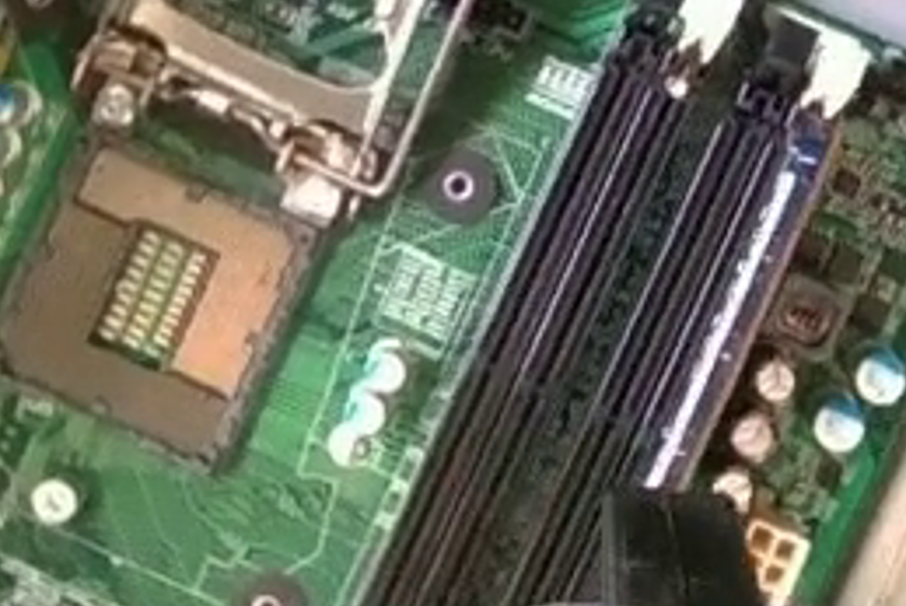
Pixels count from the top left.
**Question:** What width must the gripper clear to close on the processor chip at (159, 292) in mm?
**Answer:** 40 mm

**Question:** What's the depth to the processor chip at (159, 292) in mm?
**Answer:** 222 mm

